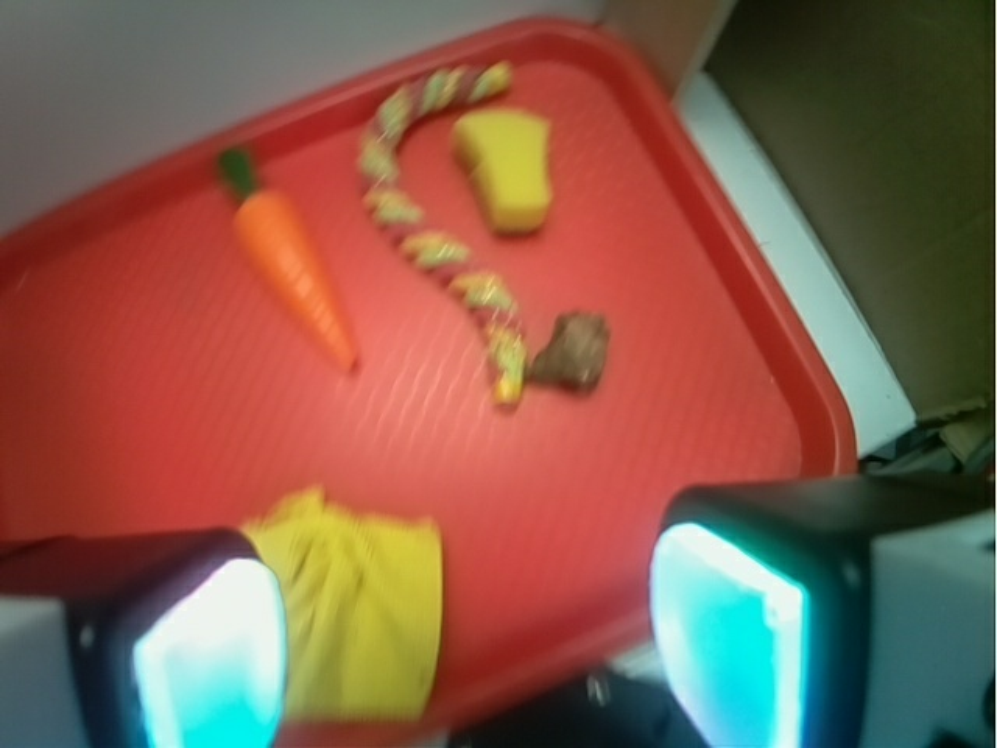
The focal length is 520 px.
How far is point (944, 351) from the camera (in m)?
0.22
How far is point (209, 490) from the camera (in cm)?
23.3
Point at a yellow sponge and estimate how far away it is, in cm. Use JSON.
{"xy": [505, 170], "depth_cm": 23.5}
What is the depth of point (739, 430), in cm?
24.0
